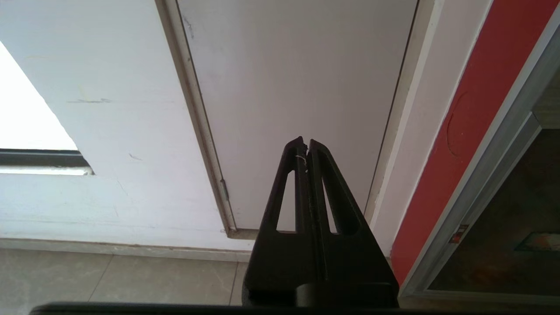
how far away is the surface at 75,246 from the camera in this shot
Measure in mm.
approx. 1222 millimetres

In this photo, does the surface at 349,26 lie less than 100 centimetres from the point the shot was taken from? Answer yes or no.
yes

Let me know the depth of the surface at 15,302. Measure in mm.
approx. 1113 millimetres

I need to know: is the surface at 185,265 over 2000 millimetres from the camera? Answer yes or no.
no

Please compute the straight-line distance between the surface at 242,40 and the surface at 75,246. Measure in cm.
approx. 118.3 centimetres

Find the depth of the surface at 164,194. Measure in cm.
approx. 95.5 centimetres

